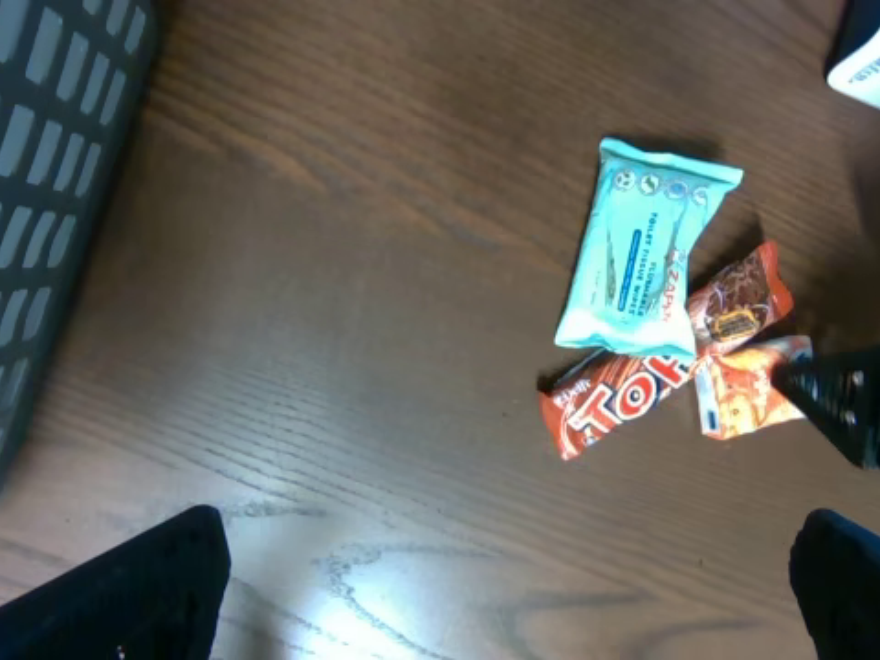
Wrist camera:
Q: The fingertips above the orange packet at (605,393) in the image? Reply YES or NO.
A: NO
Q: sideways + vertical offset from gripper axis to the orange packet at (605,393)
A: right by 6.0 centimeters; down by 12.0 centimeters
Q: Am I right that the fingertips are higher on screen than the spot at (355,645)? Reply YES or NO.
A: YES
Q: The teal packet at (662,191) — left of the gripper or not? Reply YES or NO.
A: NO
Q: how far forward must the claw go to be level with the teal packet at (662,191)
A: approximately 27.6 centimeters
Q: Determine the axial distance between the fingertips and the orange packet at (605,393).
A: approximately 23.7 centimeters
